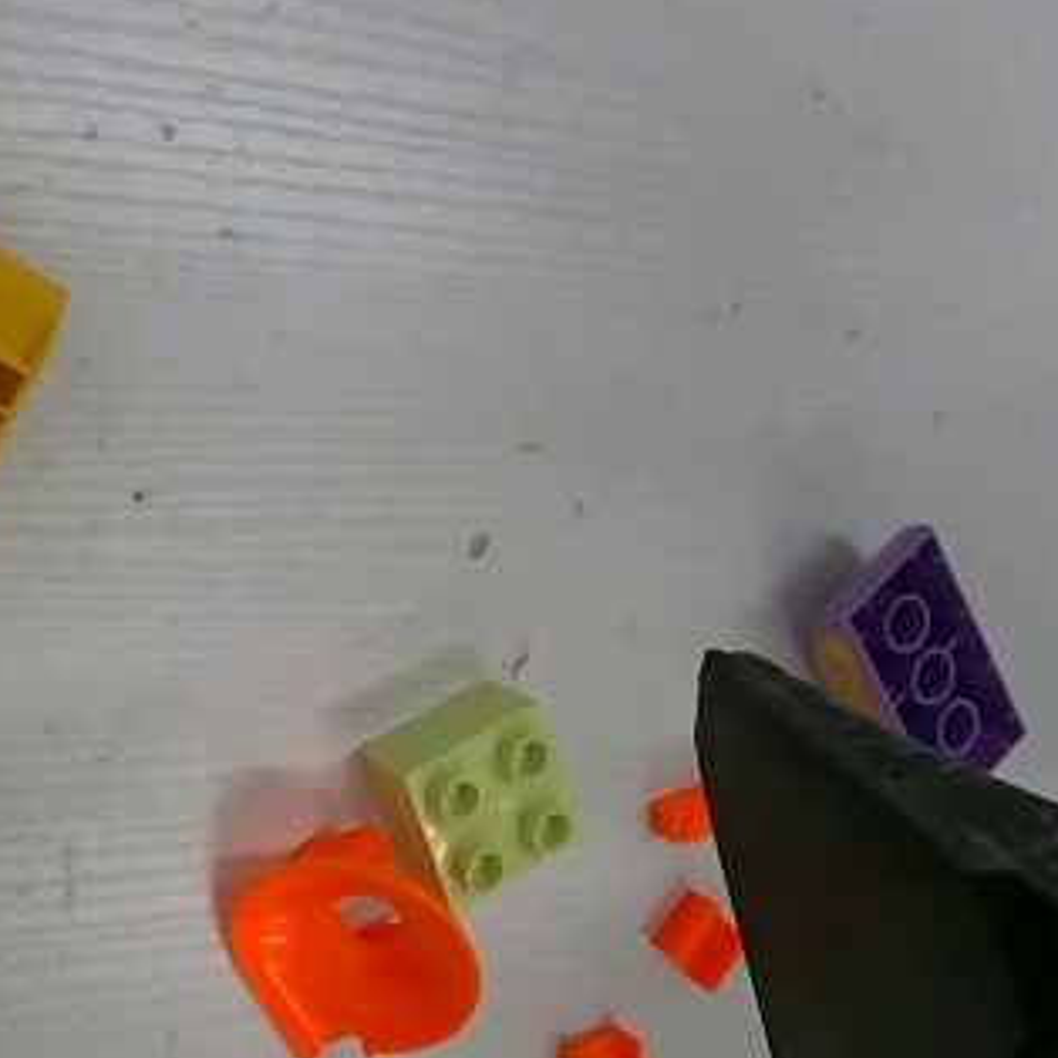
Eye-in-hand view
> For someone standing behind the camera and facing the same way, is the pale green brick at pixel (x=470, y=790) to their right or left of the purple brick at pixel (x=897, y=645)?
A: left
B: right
A
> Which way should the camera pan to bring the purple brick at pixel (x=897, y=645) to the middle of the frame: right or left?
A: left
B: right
B
